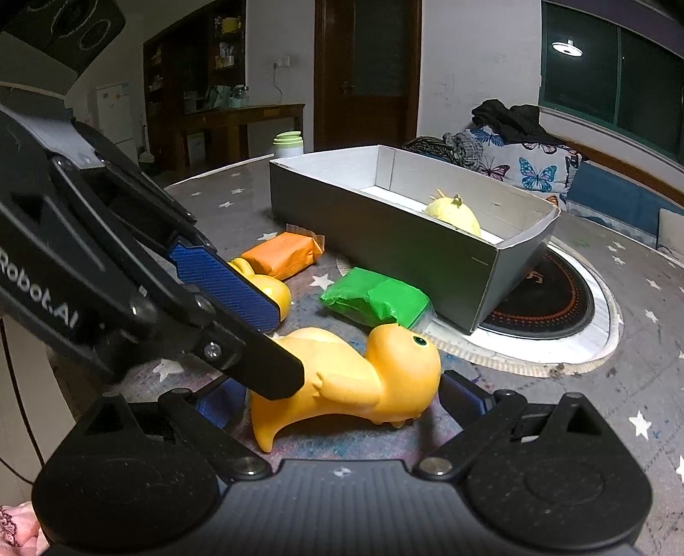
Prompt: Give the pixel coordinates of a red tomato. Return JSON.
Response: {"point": null}

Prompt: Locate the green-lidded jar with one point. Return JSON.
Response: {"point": [289, 145]}

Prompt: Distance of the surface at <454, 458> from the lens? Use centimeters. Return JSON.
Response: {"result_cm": 6.1}

